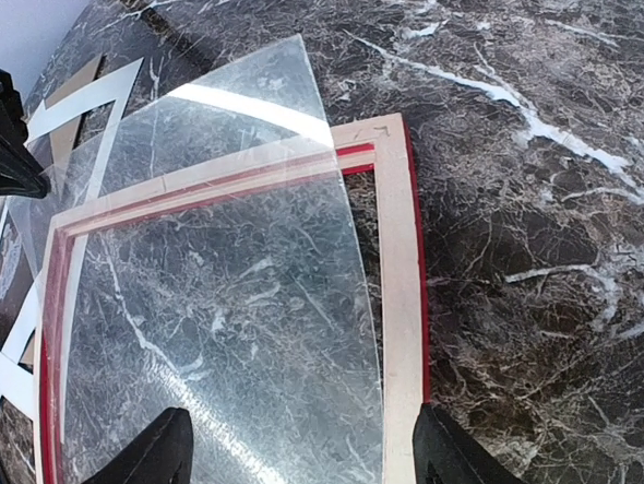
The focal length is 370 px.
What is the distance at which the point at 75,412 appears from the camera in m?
0.251

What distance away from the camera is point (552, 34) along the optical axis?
171 millimetres

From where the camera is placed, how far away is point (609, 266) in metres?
0.137

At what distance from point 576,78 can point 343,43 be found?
0.498 ft

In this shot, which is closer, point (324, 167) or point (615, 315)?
point (615, 315)

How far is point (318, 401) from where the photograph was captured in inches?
6.96

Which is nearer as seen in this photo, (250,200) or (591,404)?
(591,404)

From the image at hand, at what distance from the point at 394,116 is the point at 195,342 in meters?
0.173

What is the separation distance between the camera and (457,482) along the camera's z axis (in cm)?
7.0

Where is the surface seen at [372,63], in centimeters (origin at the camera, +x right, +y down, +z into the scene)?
(3.3, -11.2, 21.6)

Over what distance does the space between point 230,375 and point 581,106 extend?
0.800 ft

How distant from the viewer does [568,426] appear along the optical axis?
12.7 cm

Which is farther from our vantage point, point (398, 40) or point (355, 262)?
point (398, 40)

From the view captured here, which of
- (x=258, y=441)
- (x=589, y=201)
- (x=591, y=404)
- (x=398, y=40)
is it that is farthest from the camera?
(x=398, y=40)

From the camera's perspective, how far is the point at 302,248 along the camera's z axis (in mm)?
203

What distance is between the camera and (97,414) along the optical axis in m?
0.238

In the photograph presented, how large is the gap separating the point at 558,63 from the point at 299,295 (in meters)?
0.197

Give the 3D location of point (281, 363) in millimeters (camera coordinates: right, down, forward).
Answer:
(-21, 64, 190)

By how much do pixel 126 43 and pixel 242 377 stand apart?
0.427 meters

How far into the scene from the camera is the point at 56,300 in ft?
0.925

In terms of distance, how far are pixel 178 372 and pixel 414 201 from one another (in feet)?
0.571

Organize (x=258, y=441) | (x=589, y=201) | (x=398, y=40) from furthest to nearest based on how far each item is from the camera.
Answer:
(x=398, y=40)
(x=258, y=441)
(x=589, y=201)

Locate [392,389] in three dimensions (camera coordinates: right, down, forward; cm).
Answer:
(2.9, 6.0, 14.4)
